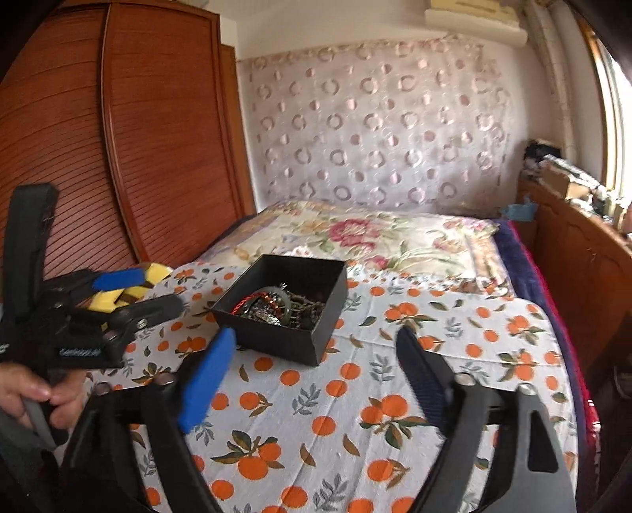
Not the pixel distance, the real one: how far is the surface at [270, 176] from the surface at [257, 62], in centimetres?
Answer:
119.7 cm
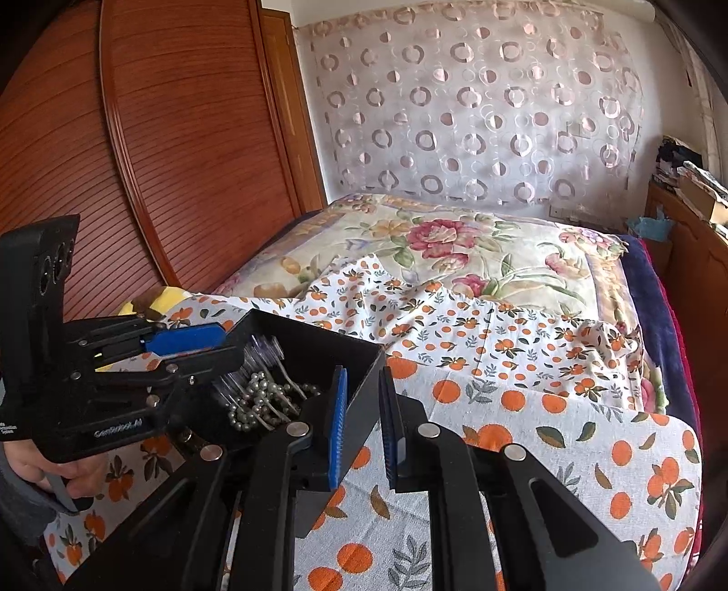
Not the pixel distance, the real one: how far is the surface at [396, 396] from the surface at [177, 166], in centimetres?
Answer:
99.1 cm
